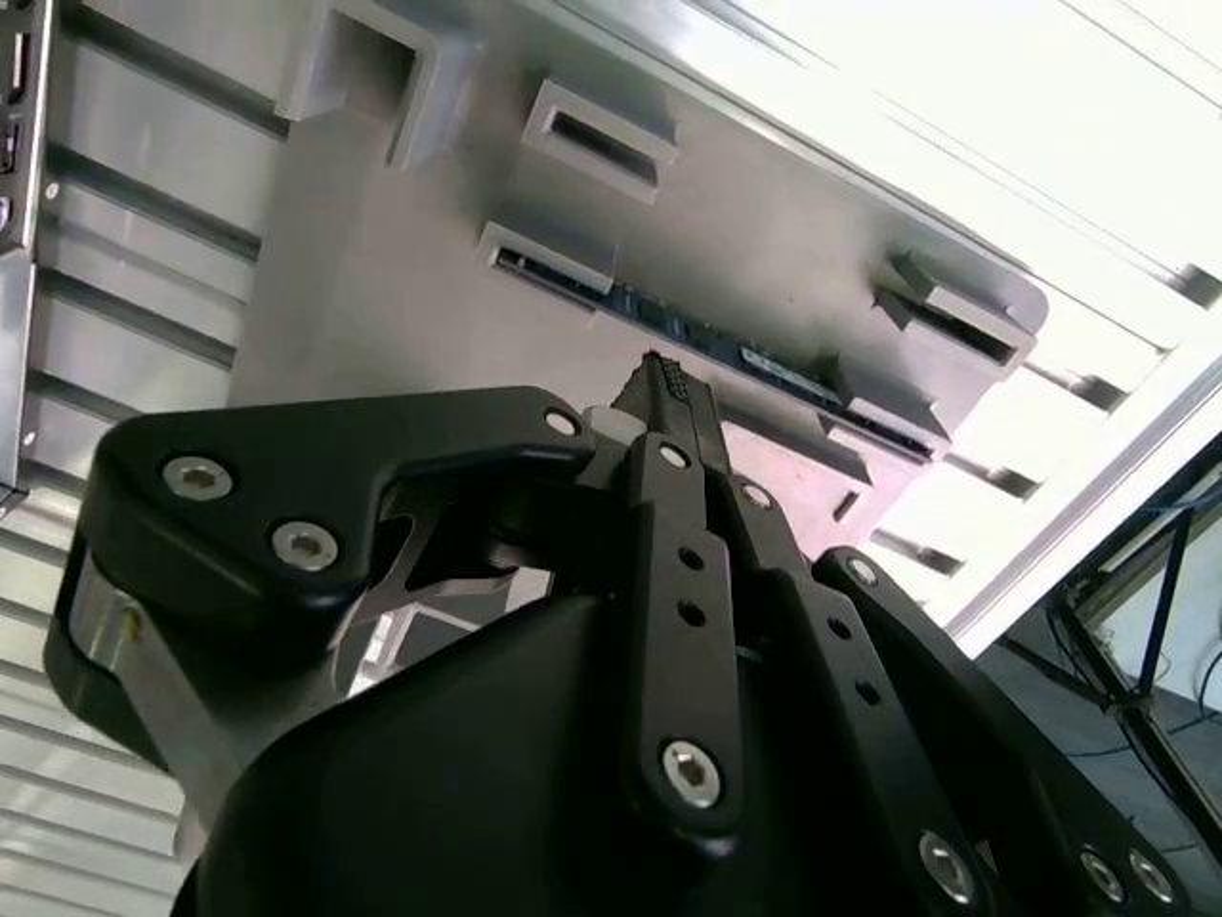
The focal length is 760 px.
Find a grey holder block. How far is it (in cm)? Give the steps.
Pixel: (579, 132)
Opposite edges: (533, 106), (664, 170)
Span in pixels = sqrt((664 - 533)^2 + (170 - 106)^2) = 146 px
Physical span ≈ 3.6 cm
Depth = focal length * physical span / span in pixels = 760 * 3.6 / 146 = 18.7 cm
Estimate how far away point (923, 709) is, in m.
0.104
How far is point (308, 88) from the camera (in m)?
0.163
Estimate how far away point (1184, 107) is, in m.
0.195
